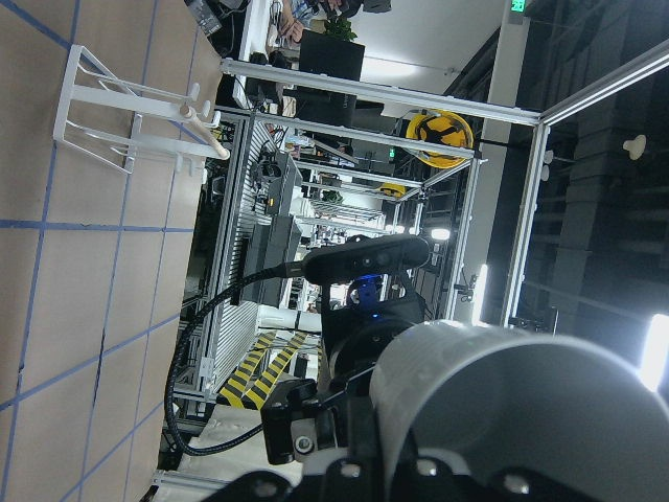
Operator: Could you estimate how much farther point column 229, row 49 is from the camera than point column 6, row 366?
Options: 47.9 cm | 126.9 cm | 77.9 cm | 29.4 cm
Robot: 77.9 cm
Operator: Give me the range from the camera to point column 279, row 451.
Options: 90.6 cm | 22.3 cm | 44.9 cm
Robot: 22.3 cm
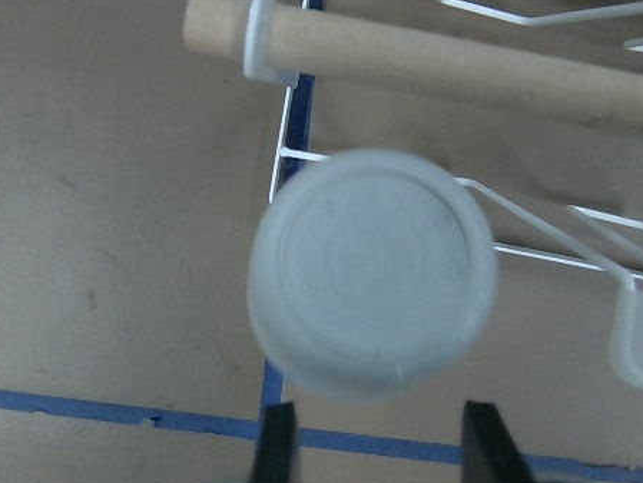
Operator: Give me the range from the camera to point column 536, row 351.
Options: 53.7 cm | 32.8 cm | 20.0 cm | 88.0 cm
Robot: 32.8 cm
